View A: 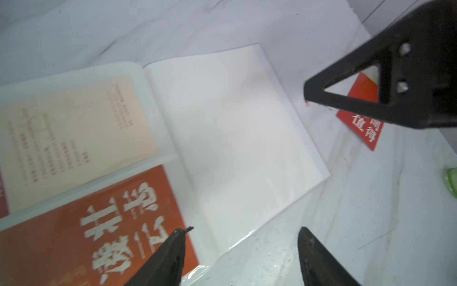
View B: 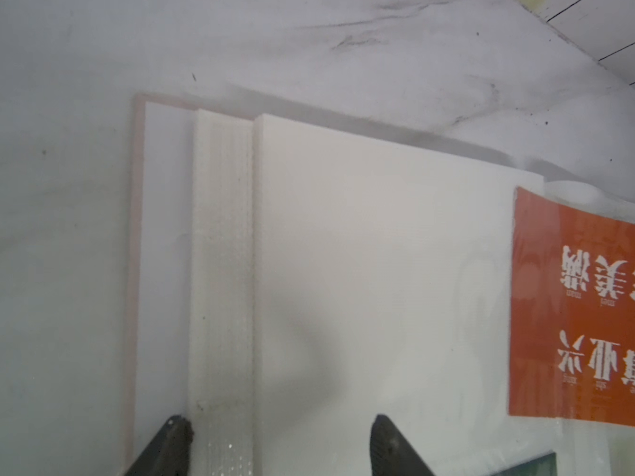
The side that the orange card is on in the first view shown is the left.
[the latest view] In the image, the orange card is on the right.
